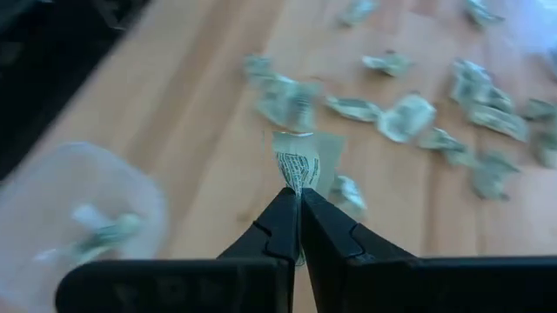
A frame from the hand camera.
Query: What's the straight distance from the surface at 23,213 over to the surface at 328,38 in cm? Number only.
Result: 31.1
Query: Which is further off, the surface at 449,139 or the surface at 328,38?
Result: surface at 328,38
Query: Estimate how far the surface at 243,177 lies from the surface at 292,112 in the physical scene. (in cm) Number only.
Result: 7.4
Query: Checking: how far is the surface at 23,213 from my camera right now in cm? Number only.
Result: 20.7
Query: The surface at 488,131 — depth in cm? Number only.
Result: 26.6
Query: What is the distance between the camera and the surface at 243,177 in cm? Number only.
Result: 23.0
